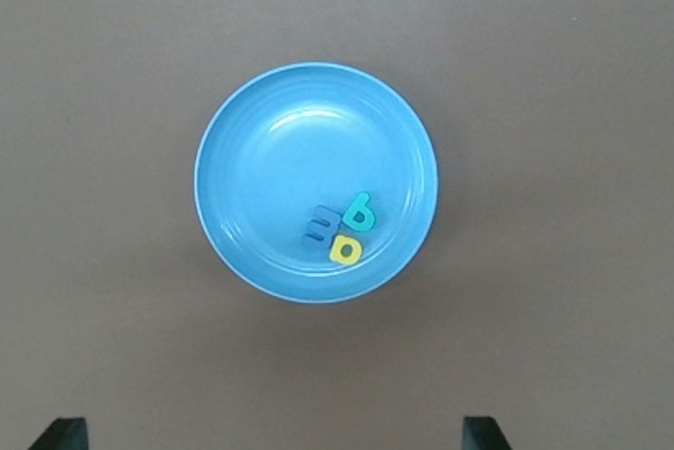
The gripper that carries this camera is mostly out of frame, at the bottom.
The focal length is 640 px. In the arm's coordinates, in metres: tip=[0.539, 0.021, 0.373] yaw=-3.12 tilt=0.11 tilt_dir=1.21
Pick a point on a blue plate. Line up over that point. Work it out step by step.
Blue plate: pixel (314, 161)
Going straight down, the gripper lands at: (323, 181)
Gap right in the image ≈ -0.007 m
Gap up in the image ≈ 0.017 m
Image right, in the arm's axes = (cos(yaw), sin(yaw)) = (cos(-3.12), sin(-3.12)) = (-1.000, -0.022)
Image up, in the arm's axes = (-sin(yaw), cos(yaw)) = (0.022, -1.000)
Move = gap right * image right + gap up * image up = -0.007 * (-1.000, -0.022) + 0.017 * (0.022, -1.000) = (0.007, -0.017) m
New position = tip + move = (0.539, 0.021) + (0.007, -0.017) = (0.546, 0.004) m
Length of the move = sqrt(0.007^2 + (-0.017)^2) = 0.018 m
Lined up to begin with (within 0.02 m)? 0.018 < 0.02, so yes
